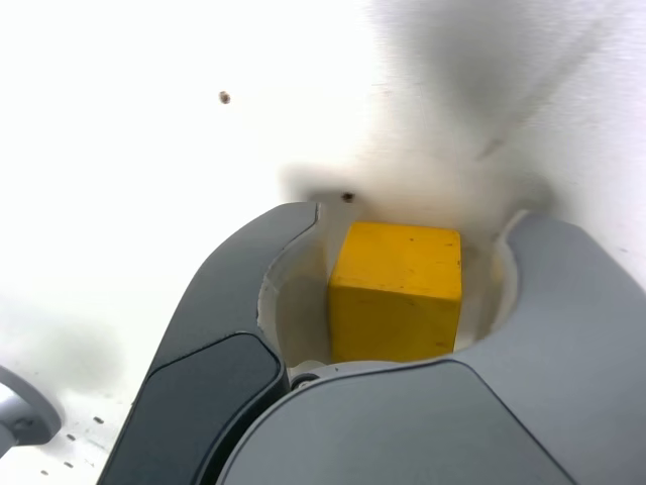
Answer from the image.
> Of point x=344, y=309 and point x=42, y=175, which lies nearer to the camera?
Point x=344, y=309
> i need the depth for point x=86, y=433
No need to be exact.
14 in
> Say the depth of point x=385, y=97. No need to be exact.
5 in
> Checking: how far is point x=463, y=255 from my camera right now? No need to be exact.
6 in
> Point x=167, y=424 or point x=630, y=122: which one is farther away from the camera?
Point x=630, y=122
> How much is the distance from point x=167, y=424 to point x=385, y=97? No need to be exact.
4 in
